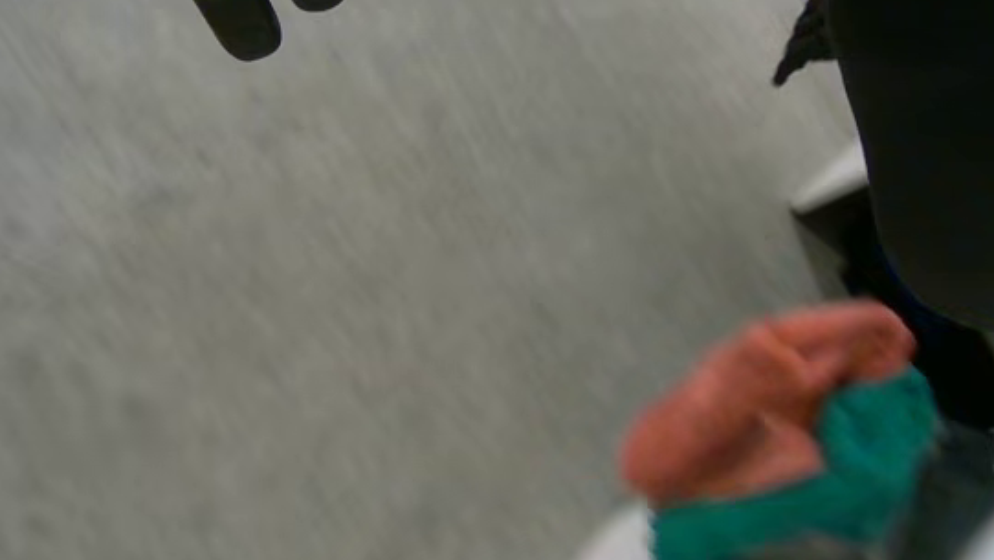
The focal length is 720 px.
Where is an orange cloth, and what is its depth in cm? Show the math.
Position in the image: (727, 434)
Edges: (664, 506), (877, 304)
Span in pixels = sqrt((877 - 664)^2 + (506 - 304)^2) = 294 px
Actual span: about 22.7 cm
Distance = focal length * actual span / span in pixels = 720 * 22.7 / 294 = 55.6 cm
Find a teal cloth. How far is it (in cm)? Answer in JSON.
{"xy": [879, 426], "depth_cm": 50.1}
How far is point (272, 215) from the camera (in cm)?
75.5
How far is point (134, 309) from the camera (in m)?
0.63
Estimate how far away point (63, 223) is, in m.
0.61
